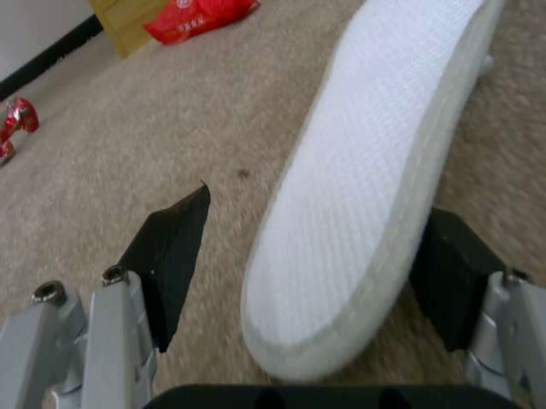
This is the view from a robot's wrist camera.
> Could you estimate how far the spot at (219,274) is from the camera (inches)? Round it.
The spot at (219,274) sits about 7 inches away.
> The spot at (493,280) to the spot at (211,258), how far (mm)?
Best guess: 146 millimeters.
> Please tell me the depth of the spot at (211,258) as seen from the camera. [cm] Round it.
I'd estimate 18 centimeters.
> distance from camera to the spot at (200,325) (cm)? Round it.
I'd say 16 centimeters.
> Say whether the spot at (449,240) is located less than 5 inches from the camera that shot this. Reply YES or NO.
YES
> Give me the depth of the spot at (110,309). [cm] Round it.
The depth is 7 centimeters.
